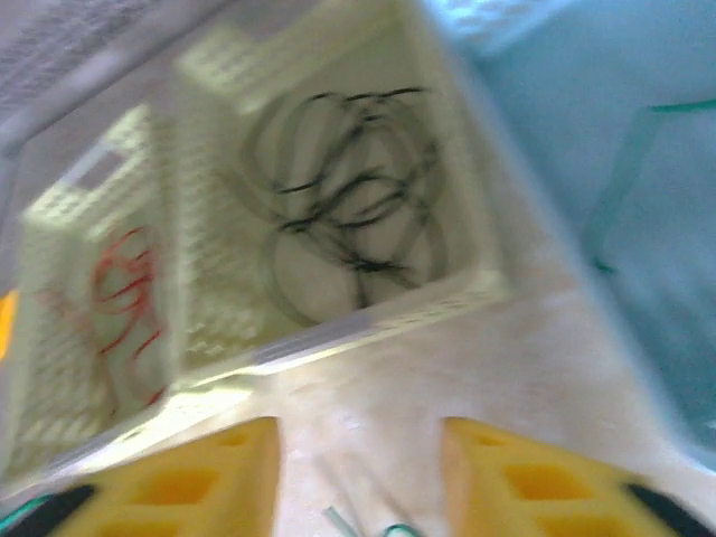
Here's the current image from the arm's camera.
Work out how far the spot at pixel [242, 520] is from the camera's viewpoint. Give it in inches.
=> Around 2.6 inches
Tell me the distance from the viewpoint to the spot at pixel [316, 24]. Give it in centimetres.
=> Around 36.8 centimetres
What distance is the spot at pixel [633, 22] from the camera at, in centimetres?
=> Around 27.0 centimetres
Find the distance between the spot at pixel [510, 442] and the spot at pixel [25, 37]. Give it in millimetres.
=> Around 770 millimetres
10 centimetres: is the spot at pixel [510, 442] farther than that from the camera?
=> No
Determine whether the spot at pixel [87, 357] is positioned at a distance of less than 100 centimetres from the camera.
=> Yes
